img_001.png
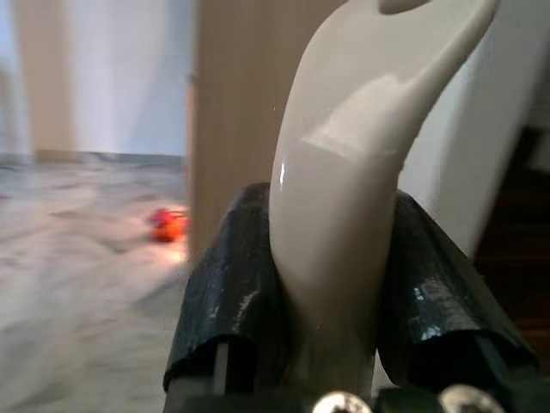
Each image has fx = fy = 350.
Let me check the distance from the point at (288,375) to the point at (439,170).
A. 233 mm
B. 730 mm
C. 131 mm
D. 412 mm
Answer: B.
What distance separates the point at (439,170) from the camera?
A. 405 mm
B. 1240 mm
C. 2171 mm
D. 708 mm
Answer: D.
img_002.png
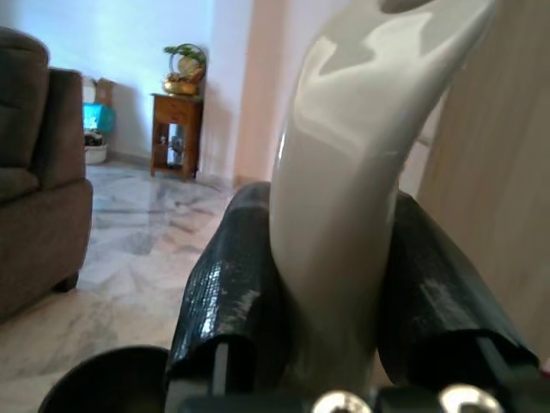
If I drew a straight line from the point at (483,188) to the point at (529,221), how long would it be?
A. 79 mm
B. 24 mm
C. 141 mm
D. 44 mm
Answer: C.
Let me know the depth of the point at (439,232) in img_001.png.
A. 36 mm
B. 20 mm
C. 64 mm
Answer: C.
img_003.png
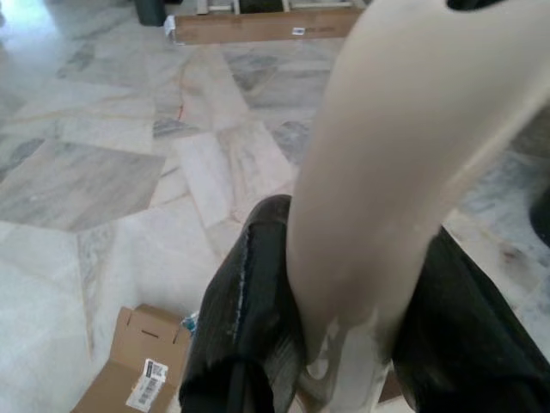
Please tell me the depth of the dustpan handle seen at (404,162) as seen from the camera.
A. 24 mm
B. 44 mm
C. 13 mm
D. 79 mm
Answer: D.
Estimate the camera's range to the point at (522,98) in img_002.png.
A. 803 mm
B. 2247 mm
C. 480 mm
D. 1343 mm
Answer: A.
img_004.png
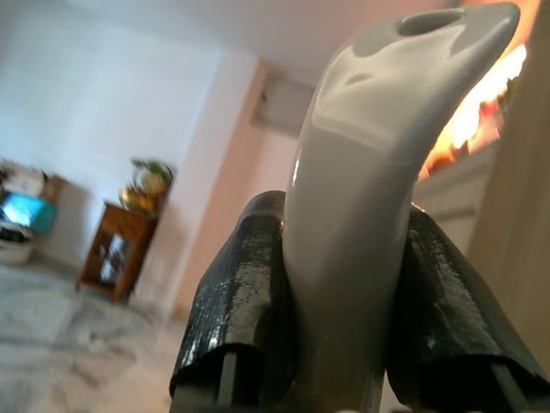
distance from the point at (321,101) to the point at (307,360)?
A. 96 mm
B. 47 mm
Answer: B.
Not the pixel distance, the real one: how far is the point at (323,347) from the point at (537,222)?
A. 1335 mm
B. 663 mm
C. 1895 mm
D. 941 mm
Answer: D.
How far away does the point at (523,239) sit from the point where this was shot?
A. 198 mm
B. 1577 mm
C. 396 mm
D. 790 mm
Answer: D.
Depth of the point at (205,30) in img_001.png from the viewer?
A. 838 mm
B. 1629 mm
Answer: A.
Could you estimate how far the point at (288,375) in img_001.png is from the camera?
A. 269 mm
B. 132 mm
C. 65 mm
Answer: C.
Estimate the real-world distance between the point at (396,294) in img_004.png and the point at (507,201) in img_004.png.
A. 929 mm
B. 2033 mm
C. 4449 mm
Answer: A.
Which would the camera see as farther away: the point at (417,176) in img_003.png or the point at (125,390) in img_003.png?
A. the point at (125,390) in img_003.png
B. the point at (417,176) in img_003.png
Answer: A.
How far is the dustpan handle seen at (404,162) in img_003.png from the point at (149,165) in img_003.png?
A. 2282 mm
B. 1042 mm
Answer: B.
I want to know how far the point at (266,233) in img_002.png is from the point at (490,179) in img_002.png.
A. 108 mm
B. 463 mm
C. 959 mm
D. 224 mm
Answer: C.
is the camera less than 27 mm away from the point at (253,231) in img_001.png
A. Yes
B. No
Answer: B.
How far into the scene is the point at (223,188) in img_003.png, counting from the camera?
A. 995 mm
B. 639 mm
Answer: A.
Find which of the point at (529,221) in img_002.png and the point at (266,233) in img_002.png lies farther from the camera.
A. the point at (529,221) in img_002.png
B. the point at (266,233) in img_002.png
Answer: A.
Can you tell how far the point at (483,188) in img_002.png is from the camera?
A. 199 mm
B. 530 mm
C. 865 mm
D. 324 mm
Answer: C.
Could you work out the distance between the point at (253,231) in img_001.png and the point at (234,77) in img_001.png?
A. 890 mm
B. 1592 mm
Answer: A.
